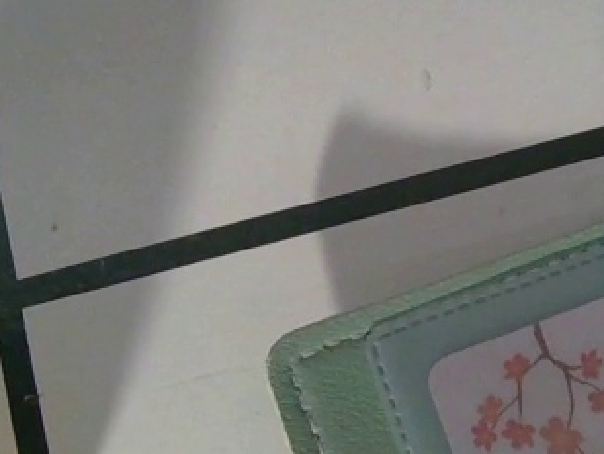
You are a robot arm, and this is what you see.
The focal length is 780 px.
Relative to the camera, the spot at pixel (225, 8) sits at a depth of 113 millimeters.
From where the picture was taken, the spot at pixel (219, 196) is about 108 millimeters away.
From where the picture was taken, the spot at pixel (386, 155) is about 106 millimeters away.
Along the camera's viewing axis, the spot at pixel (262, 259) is 106 millimeters out.
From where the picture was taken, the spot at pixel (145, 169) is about 110 millimeters away.
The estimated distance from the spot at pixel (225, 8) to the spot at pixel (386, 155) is 31 millimeters.
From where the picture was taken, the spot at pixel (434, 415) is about 97 millimeters away.
